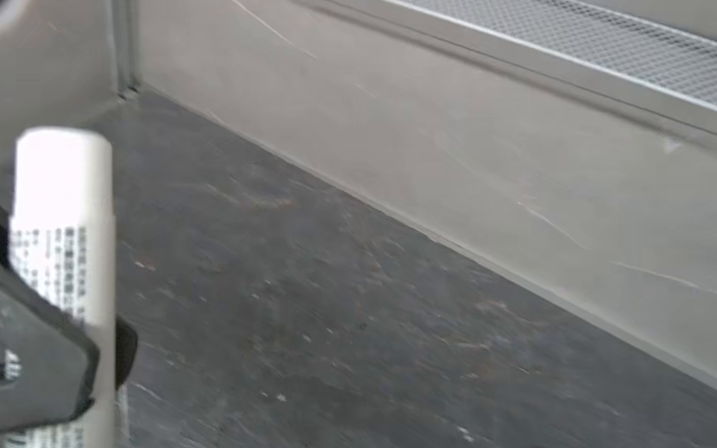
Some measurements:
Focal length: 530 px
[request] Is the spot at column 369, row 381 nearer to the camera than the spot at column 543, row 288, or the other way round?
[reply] spot at column 369, row 381
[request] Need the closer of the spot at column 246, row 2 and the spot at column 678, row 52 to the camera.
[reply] spot at column 678, row 52
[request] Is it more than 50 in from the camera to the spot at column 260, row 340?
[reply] no
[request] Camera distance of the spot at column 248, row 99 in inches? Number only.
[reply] 30.8
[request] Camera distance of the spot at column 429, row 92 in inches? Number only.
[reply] 25.6
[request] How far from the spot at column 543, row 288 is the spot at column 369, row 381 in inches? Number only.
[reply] 10.5
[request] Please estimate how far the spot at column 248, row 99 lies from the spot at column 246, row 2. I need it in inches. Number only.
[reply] 5.4
